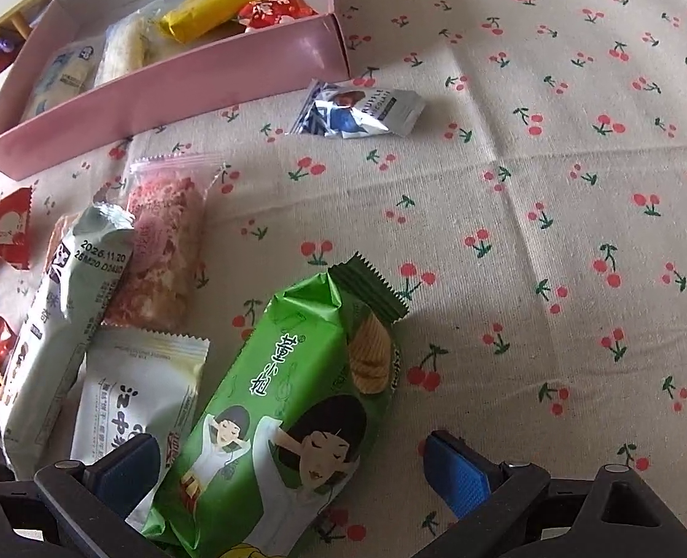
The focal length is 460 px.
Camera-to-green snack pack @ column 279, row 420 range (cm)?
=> 11.4
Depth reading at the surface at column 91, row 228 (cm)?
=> 15.7
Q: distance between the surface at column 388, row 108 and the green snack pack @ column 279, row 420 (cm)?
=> 14.3
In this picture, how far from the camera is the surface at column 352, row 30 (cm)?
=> 24.8
